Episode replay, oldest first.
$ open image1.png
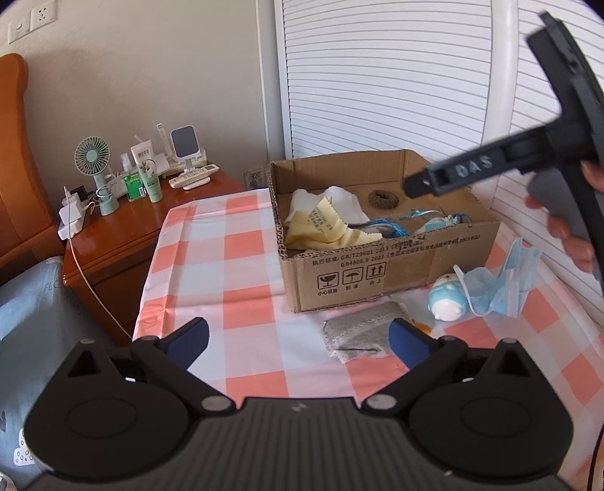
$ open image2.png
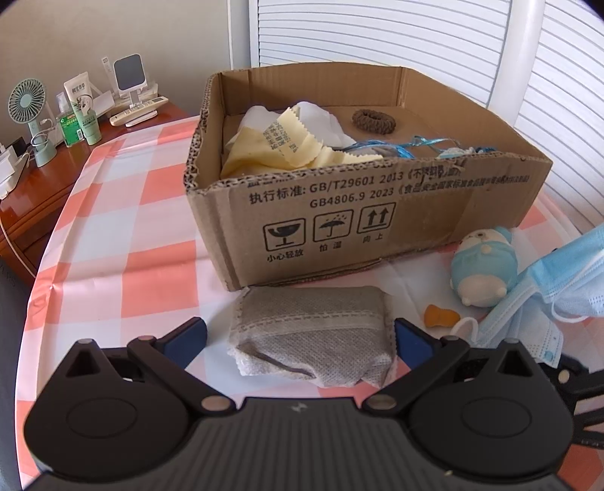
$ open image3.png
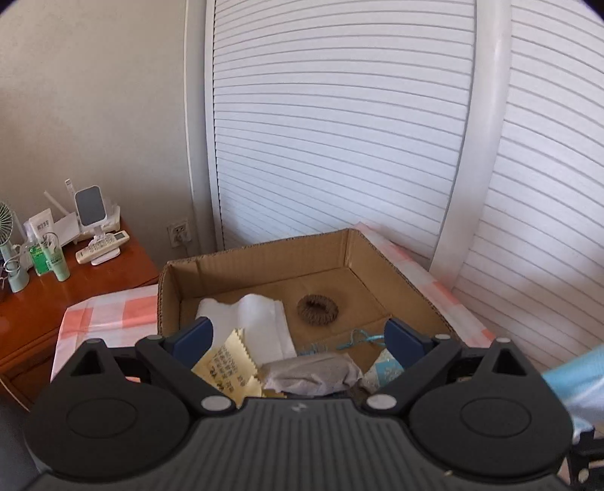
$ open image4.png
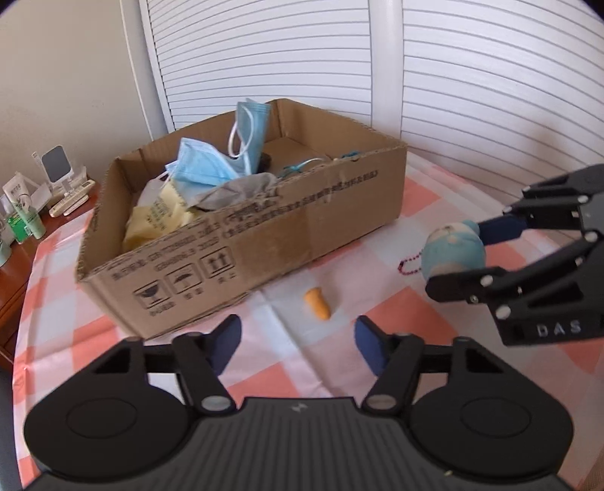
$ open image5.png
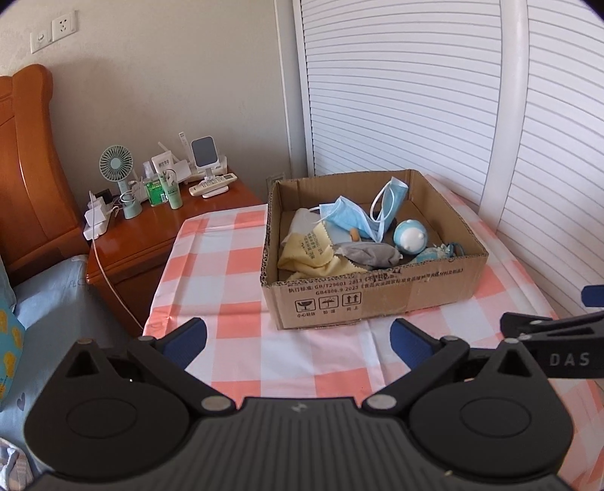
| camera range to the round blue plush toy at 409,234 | 13.4 in |
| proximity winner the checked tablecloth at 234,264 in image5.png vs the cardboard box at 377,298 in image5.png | the cardboard box |
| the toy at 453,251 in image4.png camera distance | 5.9 in |
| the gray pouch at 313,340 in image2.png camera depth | 4.8 in |
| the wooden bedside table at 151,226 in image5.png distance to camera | 25.3 in |
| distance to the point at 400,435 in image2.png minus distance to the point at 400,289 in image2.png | -4.7 in |
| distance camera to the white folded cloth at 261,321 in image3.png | 11.6 in |
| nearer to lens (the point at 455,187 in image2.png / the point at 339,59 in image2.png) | the point at 455,187 in image2.png |
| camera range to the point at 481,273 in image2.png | 5.4 in |
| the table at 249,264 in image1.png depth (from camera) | 14.0 in |
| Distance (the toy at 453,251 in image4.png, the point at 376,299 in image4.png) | 2.7 in |
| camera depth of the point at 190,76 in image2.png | 28.2 in |
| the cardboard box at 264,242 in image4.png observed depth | 7.3 in |
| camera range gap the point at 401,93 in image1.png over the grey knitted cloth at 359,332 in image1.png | 12.0 in |
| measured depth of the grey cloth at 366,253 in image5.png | 12.9 in |
